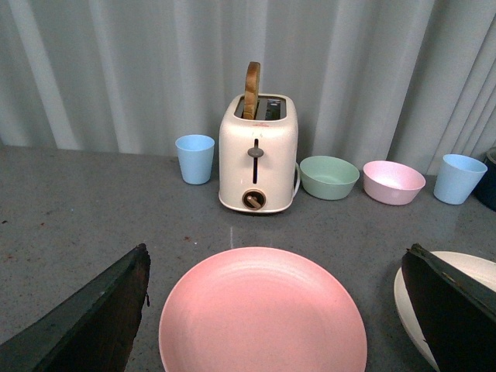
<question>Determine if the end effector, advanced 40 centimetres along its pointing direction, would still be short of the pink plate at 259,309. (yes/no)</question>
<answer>no</answer>
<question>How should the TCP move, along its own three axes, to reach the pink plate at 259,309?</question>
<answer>right 0.6 centimetres; down 25.8 centimetres; forward 18.7 centimetres</answer>
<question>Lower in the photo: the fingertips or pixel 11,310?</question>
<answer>pixel 11,310</answer>
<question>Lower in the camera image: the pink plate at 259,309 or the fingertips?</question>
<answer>the pink plate at 259,309</answer>
